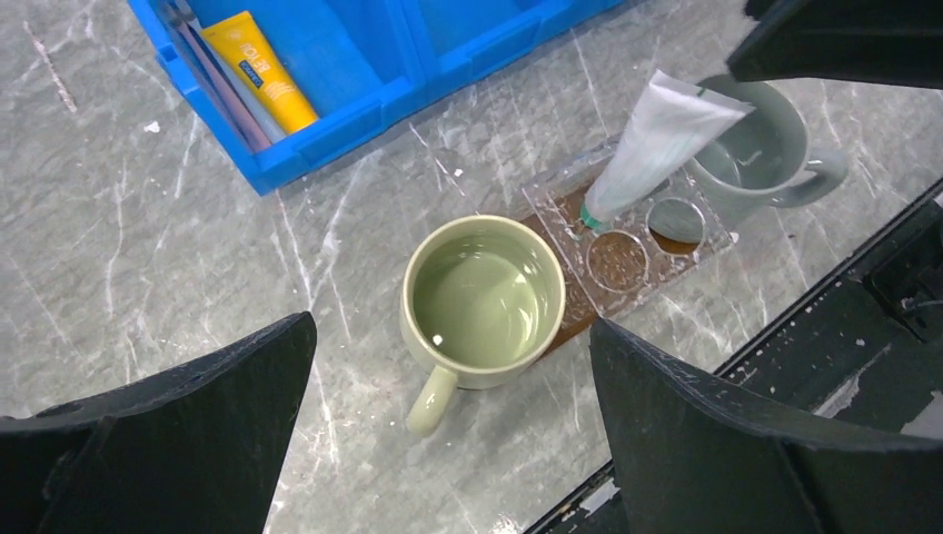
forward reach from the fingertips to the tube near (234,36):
13.0 inches
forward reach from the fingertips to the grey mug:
7.7 inches
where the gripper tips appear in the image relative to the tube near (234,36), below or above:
below
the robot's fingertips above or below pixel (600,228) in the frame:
below
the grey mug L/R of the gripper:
right
